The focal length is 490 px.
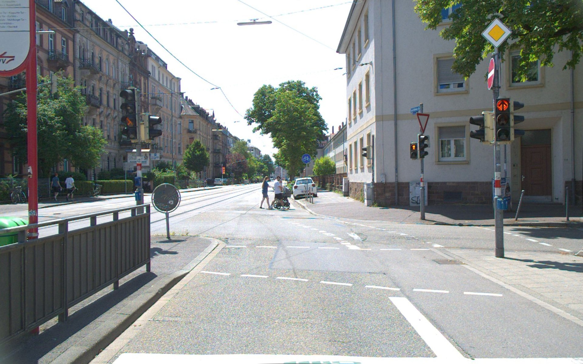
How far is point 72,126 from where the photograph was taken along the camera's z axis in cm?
3650

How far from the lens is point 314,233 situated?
44.7 ft

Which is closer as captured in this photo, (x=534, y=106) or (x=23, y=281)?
(x=23, y=281)

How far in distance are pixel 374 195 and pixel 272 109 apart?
3890 centimetres

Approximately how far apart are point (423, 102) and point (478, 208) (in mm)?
5304

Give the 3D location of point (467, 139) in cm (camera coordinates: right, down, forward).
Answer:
(766, -171, 2191)

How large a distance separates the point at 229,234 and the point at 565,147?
48.8 ft

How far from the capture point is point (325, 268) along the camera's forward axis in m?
8.61

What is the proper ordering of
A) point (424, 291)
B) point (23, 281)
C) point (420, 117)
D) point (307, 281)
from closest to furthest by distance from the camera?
point (23, 281)
point (424, 291)
point (307, 281)
point (420, 117)

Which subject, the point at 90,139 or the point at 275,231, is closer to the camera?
the point at 275,231

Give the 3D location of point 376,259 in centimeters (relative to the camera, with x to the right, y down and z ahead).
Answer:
(159, 151, 967)

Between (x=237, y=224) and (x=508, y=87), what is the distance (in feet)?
43.4

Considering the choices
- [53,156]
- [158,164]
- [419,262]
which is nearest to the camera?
[419,262]

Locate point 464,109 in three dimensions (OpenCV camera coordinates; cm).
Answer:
(753, -295, 2192)

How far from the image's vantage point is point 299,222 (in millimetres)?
17045

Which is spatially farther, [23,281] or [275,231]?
[275,231]

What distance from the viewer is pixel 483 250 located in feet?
34.9

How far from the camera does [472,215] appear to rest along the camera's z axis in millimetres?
18333

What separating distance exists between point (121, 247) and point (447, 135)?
18.7m

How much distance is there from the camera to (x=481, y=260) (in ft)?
30.9

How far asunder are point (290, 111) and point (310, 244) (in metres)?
41.5

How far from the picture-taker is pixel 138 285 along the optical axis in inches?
254

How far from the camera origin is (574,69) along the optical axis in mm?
19956
